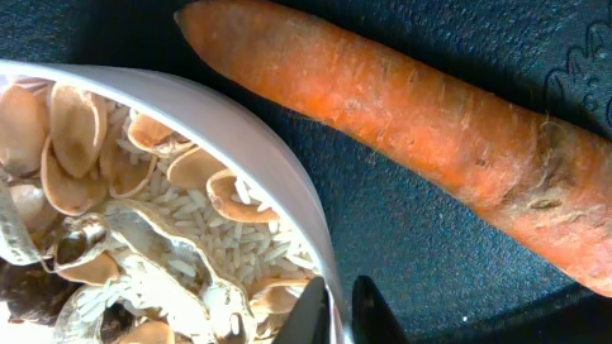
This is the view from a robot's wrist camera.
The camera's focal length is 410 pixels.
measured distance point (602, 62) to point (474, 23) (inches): 1.3
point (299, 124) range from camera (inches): 4.4
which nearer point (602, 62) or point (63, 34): point (602, 62)
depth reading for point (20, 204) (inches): 3.7
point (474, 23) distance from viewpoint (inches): 3.6
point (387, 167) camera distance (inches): 4.5
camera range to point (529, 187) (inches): 3.2
